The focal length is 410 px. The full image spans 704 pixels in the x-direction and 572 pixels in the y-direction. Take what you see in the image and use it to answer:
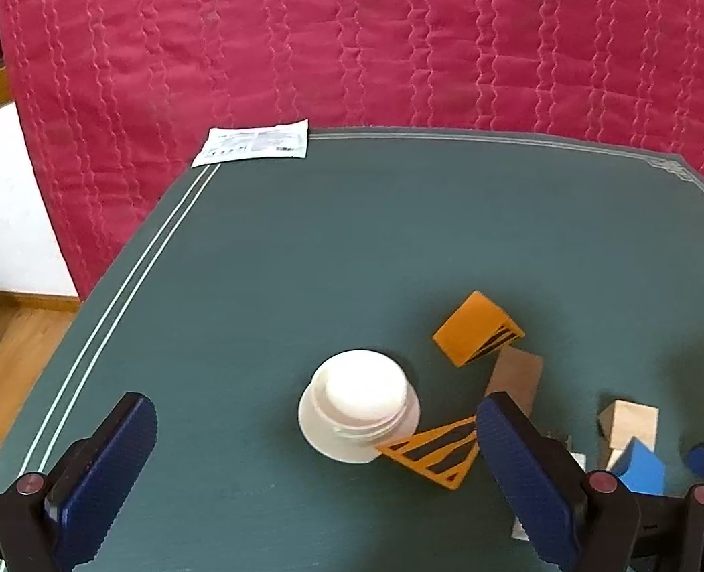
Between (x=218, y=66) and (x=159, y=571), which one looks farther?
(x=218, y=66)

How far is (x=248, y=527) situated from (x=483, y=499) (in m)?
0.115

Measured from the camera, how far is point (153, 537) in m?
0.160

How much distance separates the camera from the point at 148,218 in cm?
38.9

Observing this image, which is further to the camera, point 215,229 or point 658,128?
point 658,128

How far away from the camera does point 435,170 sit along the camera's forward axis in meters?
0.447

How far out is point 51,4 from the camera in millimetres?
432

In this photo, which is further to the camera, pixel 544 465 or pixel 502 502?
pixel 502 502

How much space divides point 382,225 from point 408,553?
0.881 ft

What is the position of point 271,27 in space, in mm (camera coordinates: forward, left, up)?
(494, 108, 368)

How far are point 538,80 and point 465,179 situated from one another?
0.892 feet

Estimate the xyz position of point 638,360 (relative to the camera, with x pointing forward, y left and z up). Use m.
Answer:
(0.235, -0.201, -0.052)

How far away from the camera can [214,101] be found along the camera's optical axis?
55.8cm

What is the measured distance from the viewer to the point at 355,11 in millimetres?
480

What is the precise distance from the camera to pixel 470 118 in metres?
0.567

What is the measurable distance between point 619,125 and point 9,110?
1528 millimetres

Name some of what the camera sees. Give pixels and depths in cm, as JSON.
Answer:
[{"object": "white jar", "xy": [359, 413], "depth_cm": 19.7}, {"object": "striped orange wedge", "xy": [433, 453], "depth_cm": 17.0}, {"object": "green bench", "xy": [248, 276], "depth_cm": 31.4}]

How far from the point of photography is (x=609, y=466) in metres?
0.170
